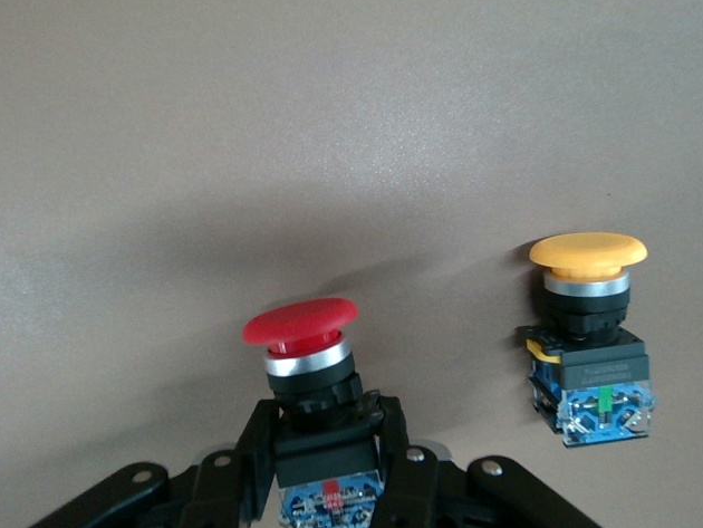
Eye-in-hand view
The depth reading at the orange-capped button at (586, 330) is 154 millimeters.
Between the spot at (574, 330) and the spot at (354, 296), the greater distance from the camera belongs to the spot at (354, 296).
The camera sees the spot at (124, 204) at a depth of 172 millimeters.
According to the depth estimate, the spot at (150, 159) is 169 millimeters from the camera.
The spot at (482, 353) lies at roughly 185 millimeters from the camera.
